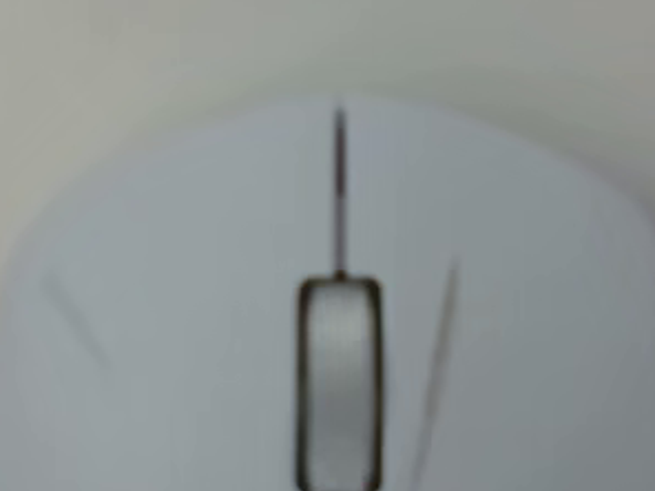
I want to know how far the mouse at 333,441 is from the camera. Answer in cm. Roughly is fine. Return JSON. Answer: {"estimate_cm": 9}
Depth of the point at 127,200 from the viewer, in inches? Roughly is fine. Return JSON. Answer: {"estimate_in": 4}
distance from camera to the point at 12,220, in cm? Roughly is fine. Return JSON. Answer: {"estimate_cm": 11}
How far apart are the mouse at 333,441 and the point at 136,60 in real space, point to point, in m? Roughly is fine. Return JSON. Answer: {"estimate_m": 0.04}
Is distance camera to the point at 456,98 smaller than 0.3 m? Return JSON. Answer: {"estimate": true}
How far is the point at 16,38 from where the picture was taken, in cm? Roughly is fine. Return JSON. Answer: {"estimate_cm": 11}
